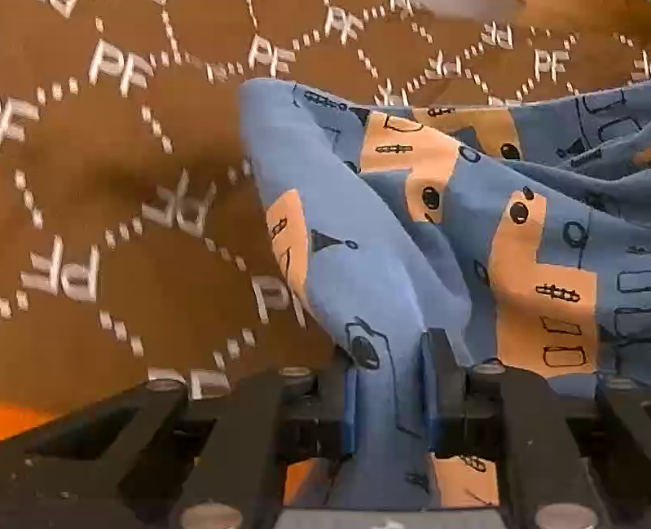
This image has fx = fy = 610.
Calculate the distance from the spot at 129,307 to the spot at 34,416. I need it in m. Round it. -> 0.07
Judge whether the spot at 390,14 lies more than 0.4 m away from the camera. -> Yes.
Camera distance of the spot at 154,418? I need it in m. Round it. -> 0.09
